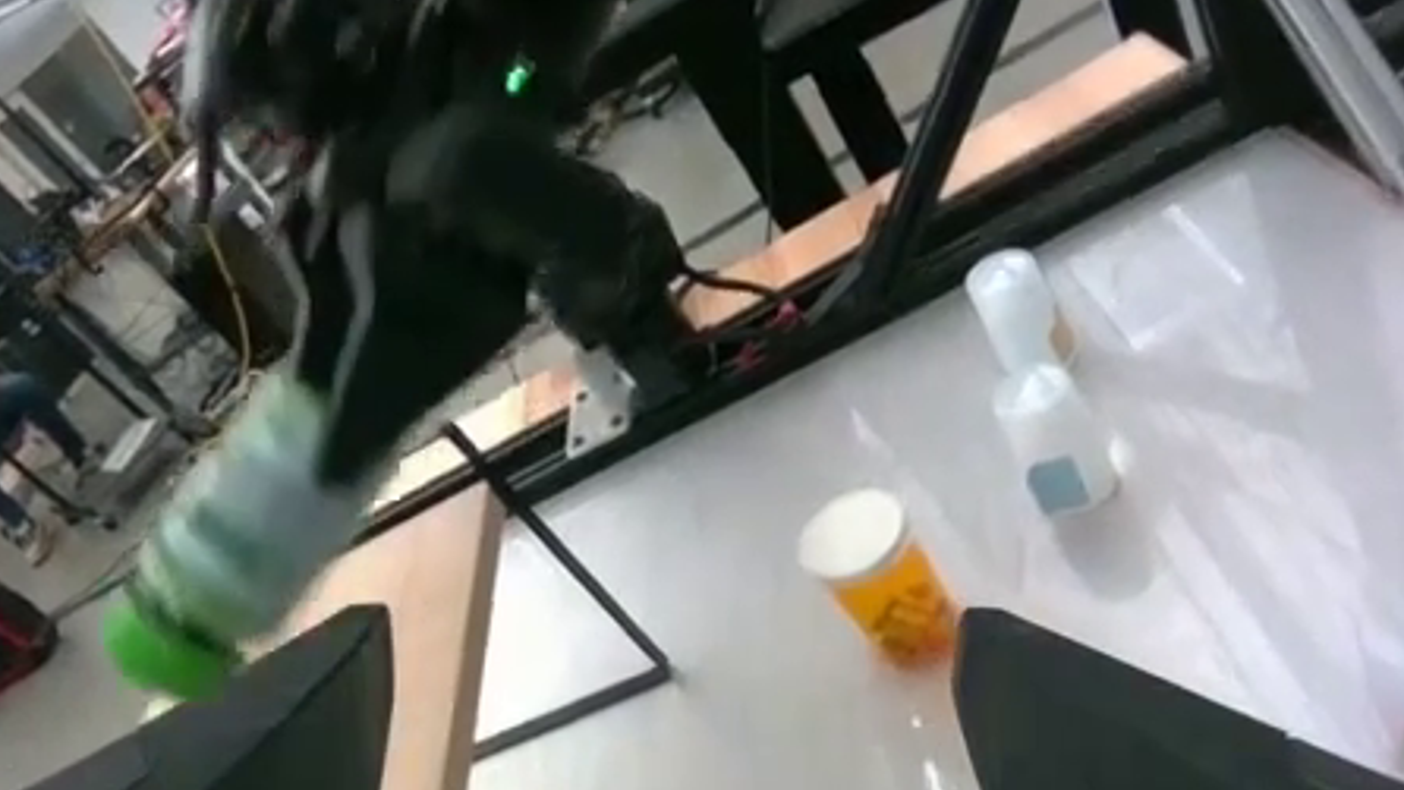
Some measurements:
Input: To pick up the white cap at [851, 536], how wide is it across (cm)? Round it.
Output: The white cap at [851, 536]: about 4 cm.
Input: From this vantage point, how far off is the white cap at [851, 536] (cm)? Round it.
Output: I'd say 41 cm.
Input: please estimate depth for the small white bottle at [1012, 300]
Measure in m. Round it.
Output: Approximately 0.47 m.
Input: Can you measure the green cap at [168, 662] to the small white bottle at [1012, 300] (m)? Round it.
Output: 0.39 m
